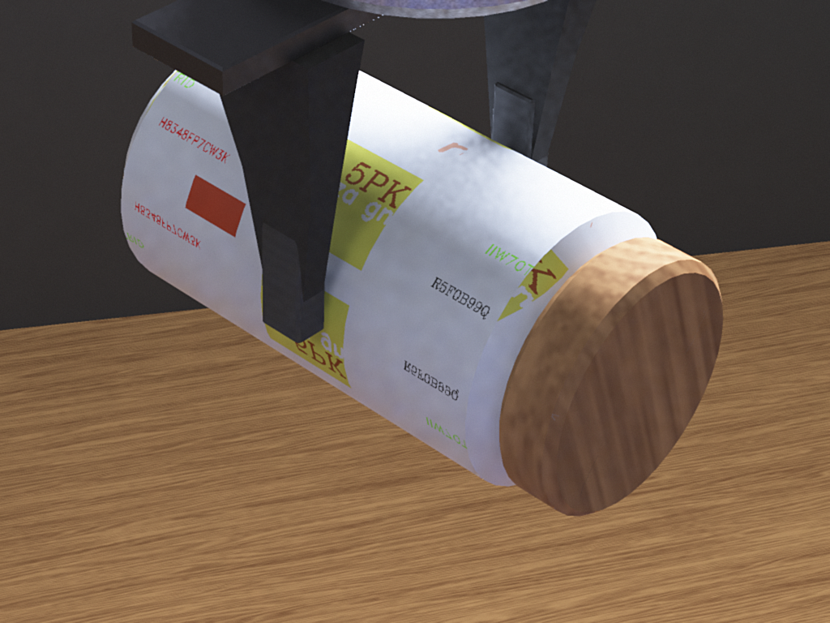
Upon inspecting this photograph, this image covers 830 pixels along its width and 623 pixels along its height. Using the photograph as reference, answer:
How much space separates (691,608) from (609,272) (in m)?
1.939

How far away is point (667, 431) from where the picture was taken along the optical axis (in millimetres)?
470

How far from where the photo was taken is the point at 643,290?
0.435 meters

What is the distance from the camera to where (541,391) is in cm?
43.3

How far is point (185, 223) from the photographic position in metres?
0.484

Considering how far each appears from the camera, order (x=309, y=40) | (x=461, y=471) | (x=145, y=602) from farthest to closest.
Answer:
(x=461, y=471), (x=145, y=602), (x=309, y=40)

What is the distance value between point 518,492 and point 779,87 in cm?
80.1

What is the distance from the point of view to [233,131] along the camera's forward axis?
17.21 inches

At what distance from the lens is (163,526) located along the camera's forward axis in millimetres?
2504

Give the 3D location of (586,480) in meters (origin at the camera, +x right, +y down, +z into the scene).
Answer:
(0.035, 0.034, 0.451)

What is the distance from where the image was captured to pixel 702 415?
2.707m

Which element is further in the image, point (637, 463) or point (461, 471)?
point (461, 471)

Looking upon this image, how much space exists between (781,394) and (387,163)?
7.672 ft

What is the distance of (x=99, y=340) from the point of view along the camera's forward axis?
292.8 cm

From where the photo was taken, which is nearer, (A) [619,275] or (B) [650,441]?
(A) [619,275]

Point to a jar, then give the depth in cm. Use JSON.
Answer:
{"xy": [451, 291], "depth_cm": 44.3}

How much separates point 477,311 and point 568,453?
3.3cm

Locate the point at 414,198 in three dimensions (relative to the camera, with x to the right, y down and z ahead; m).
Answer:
(0.000, -0.023, 0.455)
